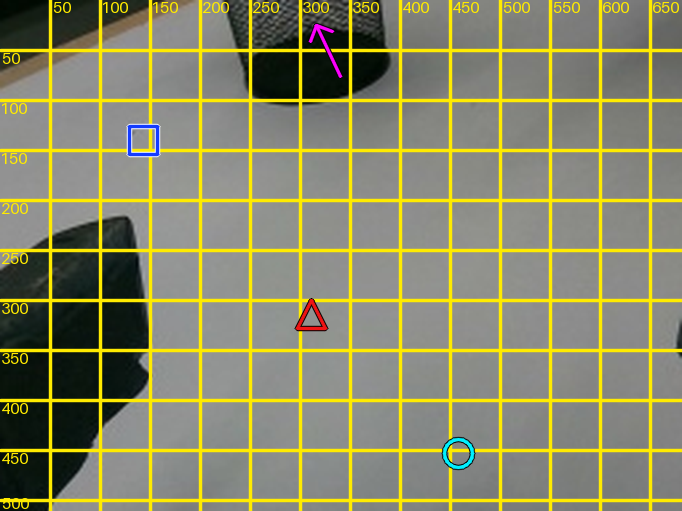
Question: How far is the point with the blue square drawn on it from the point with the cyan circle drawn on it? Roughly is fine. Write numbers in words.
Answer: Nine inches

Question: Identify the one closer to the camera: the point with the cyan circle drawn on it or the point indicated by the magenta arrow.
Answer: The point with the cyan circle drawn on it

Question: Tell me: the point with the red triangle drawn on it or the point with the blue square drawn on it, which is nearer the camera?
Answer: The point with the red triangle drawn on it

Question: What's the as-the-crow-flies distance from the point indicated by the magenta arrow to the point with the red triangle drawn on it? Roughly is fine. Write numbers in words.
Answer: Seven inches

